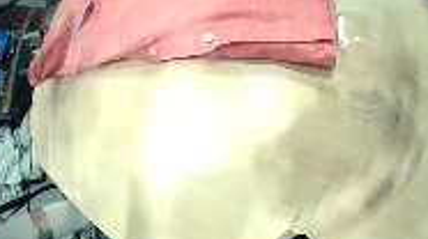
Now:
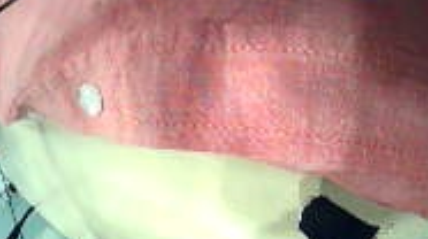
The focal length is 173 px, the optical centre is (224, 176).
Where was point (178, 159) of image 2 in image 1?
[239, 77]
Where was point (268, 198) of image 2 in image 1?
[282, 93]
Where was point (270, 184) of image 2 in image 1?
[282, 85]
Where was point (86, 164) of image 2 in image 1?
[172, 92]
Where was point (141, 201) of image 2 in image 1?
[205, 111]
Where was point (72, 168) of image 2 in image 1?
[154, 100]
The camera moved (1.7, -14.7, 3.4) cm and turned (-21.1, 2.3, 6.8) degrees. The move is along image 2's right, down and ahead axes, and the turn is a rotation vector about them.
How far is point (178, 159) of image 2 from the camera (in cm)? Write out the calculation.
In image 1: (239, 77)
Lens distortion: too large to triangulate
Depth ≈ 8.1 cm
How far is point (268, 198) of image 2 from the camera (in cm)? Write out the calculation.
In image 1: (282, 93)
Lens distortion: too large to triangulate
Depth ≈ 8.1 cm
